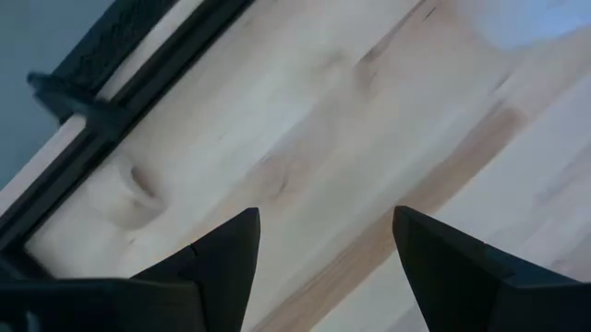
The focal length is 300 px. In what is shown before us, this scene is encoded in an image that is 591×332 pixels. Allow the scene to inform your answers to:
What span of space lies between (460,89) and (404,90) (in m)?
0.044

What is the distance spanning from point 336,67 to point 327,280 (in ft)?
0.577

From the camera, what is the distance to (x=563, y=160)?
9.32 inches

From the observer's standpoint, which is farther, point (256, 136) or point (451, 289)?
point (256, 136)

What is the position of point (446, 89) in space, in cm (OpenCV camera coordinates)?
(11.9, -6.4, 23.9)

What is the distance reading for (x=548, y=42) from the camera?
23.4 cm

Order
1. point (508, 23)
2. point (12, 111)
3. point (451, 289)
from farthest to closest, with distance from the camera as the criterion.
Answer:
1. point (12, 111)
2. point (508, 23)
3. point (451, 289)

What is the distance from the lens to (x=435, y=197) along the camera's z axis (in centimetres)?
24.2

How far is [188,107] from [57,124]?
116mm

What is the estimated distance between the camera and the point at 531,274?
5.9 centimetres

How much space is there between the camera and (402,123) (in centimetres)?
24.1

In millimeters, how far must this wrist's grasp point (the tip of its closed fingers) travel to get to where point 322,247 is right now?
146

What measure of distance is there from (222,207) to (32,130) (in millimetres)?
177

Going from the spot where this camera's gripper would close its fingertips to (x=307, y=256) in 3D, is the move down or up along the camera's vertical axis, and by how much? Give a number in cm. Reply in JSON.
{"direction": "down", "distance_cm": 5.4}

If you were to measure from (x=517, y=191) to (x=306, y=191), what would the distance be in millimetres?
171

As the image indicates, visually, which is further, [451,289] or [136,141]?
[136,141]

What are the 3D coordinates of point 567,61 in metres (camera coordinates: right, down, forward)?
(0.212, -0.085, 0.234)

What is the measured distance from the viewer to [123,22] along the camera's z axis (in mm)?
242

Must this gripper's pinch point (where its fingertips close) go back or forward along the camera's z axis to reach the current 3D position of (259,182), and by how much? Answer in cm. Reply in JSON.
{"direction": "forward", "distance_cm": 13.9}

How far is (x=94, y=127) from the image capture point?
8.90 inches

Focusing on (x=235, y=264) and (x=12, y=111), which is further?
(x=12, y=111)

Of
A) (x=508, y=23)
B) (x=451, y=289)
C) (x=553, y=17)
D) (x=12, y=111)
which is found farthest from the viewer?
(x=12, y=111)

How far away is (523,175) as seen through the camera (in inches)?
9.39

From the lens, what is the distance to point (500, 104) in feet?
0.778

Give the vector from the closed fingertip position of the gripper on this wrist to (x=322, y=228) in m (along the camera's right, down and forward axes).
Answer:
(0.010, 0.030, 0.138)

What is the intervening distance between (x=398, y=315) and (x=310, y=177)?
13.7 centimetres

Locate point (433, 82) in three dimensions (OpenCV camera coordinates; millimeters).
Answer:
(108, -70, 239)
